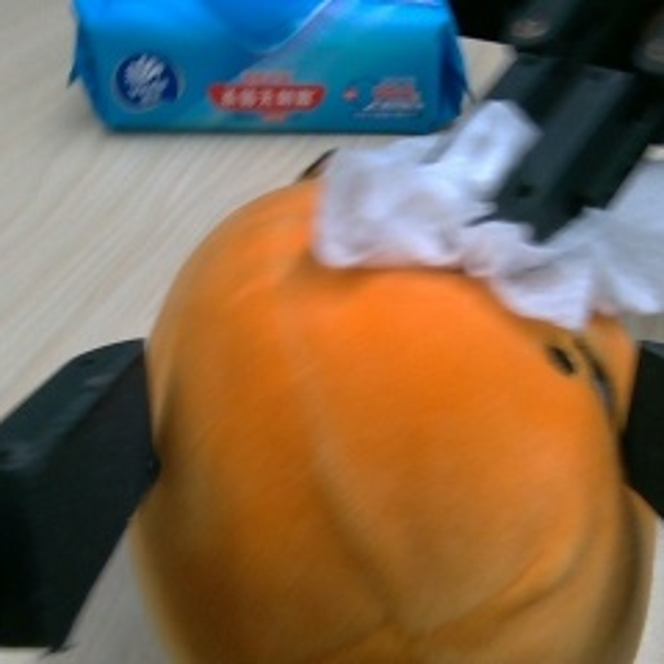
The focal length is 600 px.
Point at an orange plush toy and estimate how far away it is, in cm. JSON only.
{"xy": [394, 518], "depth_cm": 8.7}
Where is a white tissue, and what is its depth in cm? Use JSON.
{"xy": [634, 261], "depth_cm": 11.8}
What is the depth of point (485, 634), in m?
0.085
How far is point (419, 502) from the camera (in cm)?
8.7
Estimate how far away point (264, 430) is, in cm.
8.0
